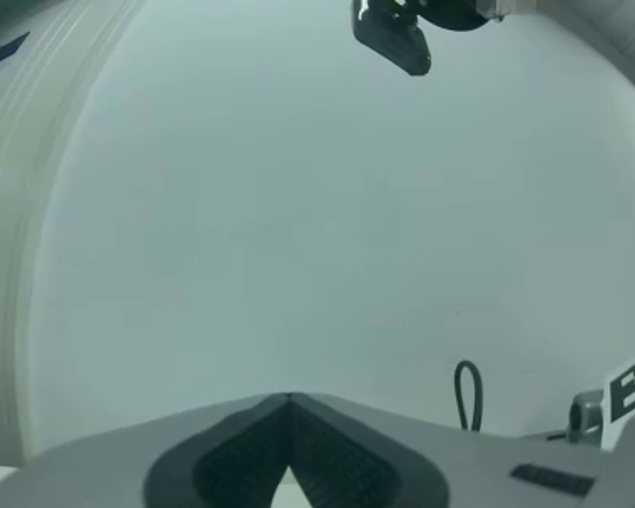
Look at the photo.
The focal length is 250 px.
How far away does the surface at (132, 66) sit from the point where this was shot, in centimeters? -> About 35.3 cm.
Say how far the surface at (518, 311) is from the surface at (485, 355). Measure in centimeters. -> About 9.0 cm.
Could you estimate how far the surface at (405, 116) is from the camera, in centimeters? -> About 37.6 cm.
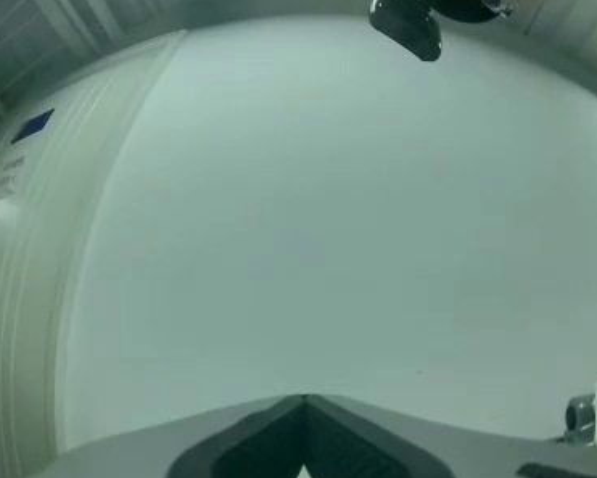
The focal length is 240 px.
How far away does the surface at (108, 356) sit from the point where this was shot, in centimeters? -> About 34.4 cm.
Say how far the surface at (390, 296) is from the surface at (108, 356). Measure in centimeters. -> About 50.9 cm.
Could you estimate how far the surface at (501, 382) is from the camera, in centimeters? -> About 28.9 cm.
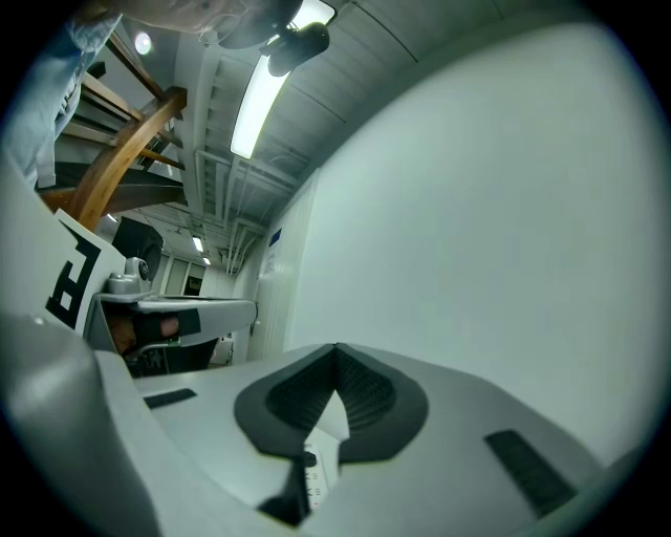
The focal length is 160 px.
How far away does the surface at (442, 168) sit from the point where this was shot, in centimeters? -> About 31.1 cm.
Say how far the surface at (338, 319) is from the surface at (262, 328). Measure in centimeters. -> About 84.7 cm.
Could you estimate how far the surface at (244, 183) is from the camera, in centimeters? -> About 131.9 cm.
